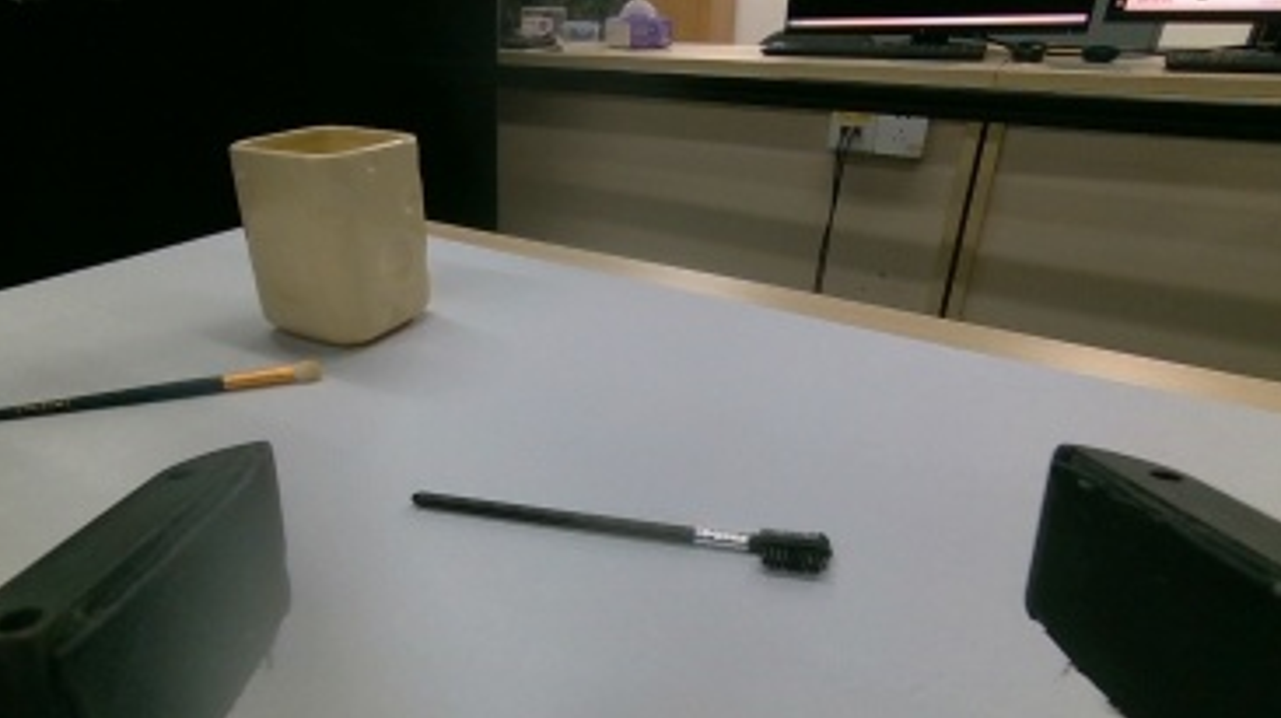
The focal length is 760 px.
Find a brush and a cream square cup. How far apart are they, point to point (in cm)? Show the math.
Brush: at (292, 373), depth ≈ 40.4 cm
Cream square cup: at (327, 180), depth ≈ 39.2 cm
Gap across the image ≈ 10.1 cm
Depth gap = 40.4 - 39.2 = 1.2 cm
Total distance = √(gap across the image² + depth gap²) = √(10.1² + 1.2²) = 10.2 cm
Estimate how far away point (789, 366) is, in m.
0.422
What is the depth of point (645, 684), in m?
0.228
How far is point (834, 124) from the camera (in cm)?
141.2
